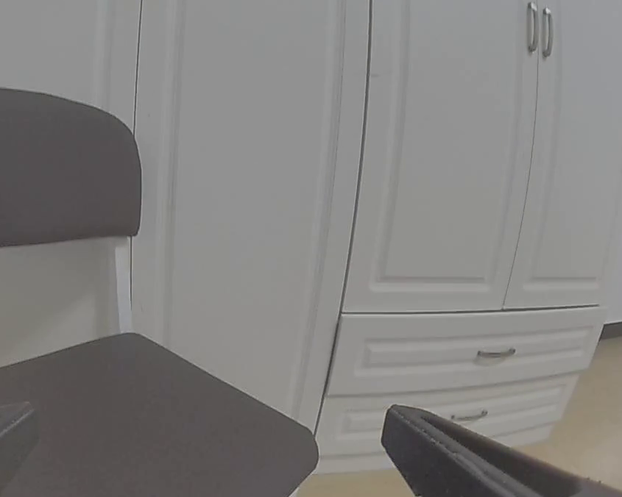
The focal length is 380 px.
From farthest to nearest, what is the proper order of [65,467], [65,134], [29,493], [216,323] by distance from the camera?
[216,323], [65,134], [65,467], [29,493]

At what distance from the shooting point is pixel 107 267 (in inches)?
24.24

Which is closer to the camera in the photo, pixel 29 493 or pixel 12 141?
pixel 29 493

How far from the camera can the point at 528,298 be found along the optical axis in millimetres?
883

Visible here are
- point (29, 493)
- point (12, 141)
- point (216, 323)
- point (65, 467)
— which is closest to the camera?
point (29, 493)

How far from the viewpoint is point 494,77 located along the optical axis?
28.30 inches

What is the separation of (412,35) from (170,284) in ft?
2.093

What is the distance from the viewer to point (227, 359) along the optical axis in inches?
28.64

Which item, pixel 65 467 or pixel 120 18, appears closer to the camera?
pixel 65 467

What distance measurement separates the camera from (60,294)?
0.602 meters

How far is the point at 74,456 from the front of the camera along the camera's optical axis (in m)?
0.298

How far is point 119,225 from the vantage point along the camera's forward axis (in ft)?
1.727

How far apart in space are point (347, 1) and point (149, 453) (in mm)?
732

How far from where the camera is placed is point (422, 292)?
0.795 meters

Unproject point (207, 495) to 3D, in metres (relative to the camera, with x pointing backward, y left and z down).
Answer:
(-0.305, 0.081, 0.226)

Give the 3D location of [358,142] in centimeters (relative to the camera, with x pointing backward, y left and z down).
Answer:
(-67.8, -8.9, -18.7)

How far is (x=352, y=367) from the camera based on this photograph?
789mm

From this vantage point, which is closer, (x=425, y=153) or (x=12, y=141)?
(x=12, y=141)

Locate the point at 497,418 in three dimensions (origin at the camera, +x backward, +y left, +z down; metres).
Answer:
(-0.972, -0.515, 0.447)

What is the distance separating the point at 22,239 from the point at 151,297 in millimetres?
288

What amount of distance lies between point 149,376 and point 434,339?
0.595 m

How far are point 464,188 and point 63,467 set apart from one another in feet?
2.571

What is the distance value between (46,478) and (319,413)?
62.9 cm
